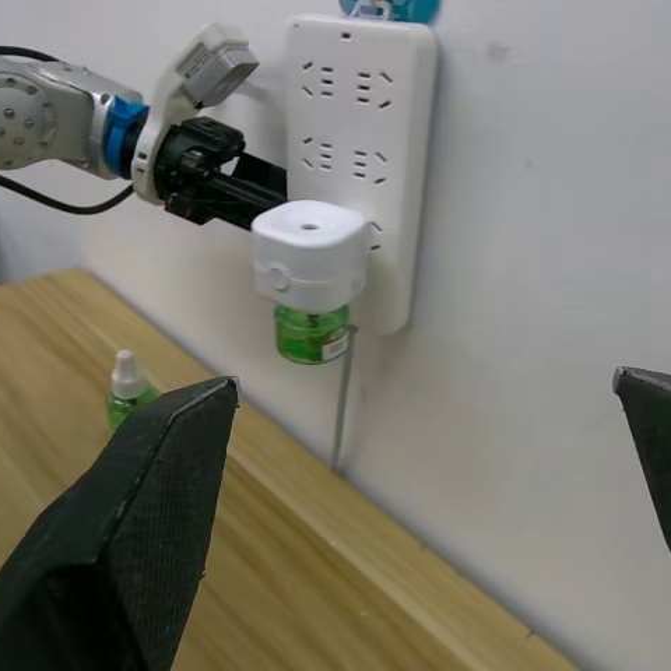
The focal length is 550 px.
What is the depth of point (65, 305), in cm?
64.9
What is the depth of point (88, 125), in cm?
33.2
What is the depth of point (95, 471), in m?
0.068
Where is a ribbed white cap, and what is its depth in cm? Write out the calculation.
Pixel: (129, 383)
Endpoints: (130, 351), (130, 399)
Size in pixels = 399 - 351 = 48 px
Physical size ≈ 4.2 cm
Distance = focal length · physical size / size in pixels = 550 · 4.2 / 48 = 48.1 cm
